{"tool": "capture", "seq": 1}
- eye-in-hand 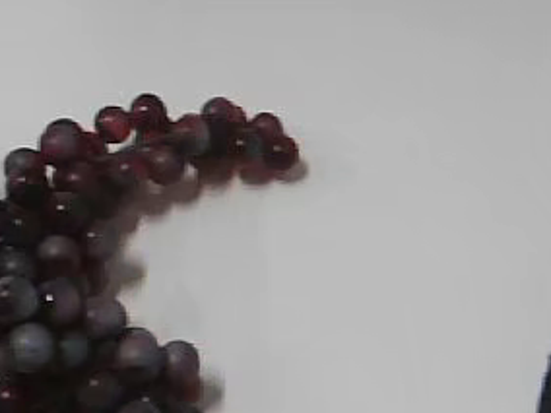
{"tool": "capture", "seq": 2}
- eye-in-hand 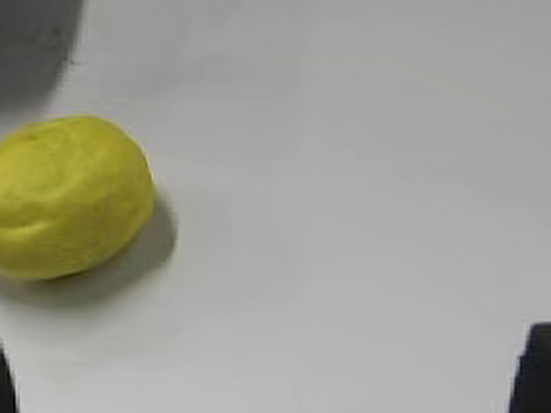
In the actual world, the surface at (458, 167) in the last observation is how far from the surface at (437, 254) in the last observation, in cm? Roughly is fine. 5 cm
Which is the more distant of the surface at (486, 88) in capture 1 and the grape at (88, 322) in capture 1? the surface at (486, 88) in capture 1
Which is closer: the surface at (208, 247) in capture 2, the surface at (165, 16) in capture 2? the surface at (208, 247) in capture 2
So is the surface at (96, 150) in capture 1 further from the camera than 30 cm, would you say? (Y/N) Y
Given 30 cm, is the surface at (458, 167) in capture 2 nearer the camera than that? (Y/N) N
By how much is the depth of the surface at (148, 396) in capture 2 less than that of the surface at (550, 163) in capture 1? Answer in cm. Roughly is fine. 9 cm
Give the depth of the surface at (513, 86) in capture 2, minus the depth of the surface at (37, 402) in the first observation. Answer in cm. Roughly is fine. 10 cm
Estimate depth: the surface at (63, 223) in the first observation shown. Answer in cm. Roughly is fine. 39 cm
